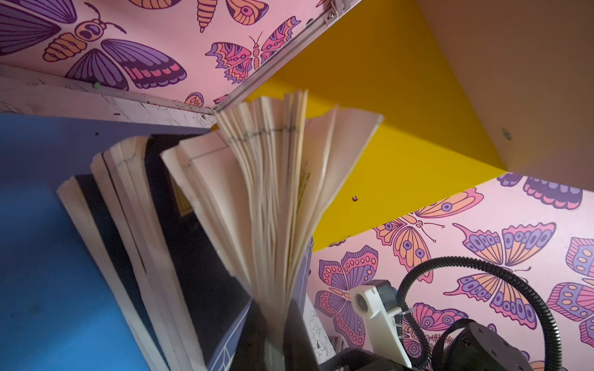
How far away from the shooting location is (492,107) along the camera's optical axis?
18.9 centimetres

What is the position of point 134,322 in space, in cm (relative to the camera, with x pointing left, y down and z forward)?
(9.6, 7.5, 12.5)

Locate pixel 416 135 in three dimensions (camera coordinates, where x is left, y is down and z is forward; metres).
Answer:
(-0.114, -0.045, 0.232)

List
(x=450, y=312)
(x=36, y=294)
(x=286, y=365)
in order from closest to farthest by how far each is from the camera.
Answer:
(x=286, y=365) < (x=36, y=294) < (x=450, y=312)

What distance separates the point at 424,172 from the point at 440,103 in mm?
60

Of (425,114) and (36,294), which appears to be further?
(425,114)

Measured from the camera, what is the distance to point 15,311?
0.093 meters

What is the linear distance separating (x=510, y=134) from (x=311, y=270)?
585mm

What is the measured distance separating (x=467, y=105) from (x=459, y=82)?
2.1cm

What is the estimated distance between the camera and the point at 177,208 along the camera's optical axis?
0.120 metres

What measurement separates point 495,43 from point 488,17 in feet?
0.051

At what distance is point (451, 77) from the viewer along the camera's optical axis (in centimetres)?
21.7

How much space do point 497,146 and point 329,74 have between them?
0.161m

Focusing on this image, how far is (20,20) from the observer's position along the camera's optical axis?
0.224 m

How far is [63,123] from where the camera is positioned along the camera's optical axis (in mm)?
141

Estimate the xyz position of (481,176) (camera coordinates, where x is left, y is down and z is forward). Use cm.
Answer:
(-16.5, -0.7, 22.5)

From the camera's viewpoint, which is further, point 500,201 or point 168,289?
point 500,201

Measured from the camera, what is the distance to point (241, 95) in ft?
2.105

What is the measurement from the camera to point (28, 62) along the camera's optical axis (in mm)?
261

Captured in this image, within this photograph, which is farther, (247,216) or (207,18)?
(207,18)

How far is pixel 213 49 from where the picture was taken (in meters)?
0.445

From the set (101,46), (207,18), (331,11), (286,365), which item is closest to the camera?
(286,365)

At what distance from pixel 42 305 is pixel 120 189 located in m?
0.065
